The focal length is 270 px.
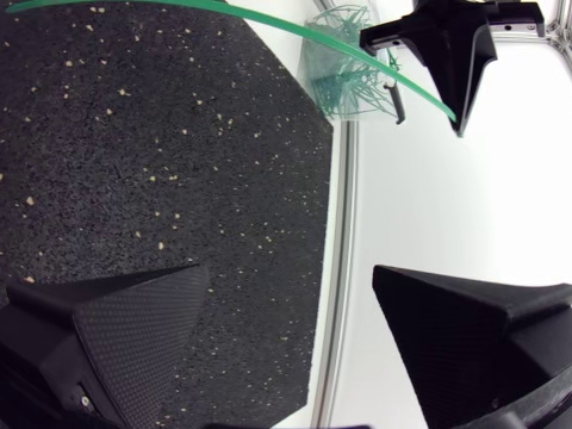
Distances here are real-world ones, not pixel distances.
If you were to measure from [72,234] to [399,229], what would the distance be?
59.7 cm

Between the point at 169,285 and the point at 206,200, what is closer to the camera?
the point at 169,285

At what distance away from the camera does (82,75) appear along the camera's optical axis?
14.5cm

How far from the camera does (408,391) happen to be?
470mm

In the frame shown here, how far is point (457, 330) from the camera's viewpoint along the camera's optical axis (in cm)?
5.0

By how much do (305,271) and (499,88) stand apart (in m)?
0.684

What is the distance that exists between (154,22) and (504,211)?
27.18 inches

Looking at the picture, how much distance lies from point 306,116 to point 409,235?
13.55 inches

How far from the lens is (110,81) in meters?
0.168

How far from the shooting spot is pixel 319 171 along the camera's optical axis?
1.674ft

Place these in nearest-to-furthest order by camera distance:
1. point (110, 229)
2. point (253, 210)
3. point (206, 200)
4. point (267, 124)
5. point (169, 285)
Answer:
point (169, 285) → point (110, 229) → point (206, 200) → point (253, 210) → point (267, 124)

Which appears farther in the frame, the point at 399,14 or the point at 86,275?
the point at 399,14

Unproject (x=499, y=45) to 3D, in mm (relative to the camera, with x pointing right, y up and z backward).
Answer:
(641, 498, -498)

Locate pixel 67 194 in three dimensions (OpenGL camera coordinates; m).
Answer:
(-0.157, 0.012, -0.148)

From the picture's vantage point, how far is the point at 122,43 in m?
0.169

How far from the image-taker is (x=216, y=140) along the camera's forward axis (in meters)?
0.281

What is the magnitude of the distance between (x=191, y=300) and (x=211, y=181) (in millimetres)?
205

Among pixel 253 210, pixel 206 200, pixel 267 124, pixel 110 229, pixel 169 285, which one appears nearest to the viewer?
pixel 169 285

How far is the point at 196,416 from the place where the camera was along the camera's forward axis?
23.2 cm

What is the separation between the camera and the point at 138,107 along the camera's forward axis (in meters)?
0.196

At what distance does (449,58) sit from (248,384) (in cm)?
41.3

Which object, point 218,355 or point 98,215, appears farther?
point 218,355

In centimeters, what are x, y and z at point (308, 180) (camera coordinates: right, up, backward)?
(3.8, 5.9, -46.8)
